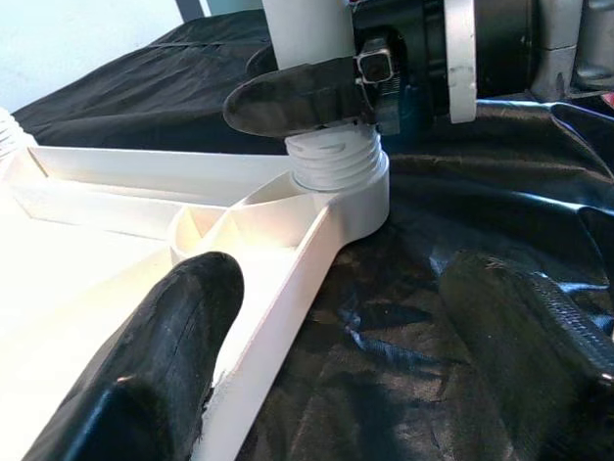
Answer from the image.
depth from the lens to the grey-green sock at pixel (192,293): no grey-green sock in view
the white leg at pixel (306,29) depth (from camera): 6.1 inches
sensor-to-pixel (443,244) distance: 8.1 inches
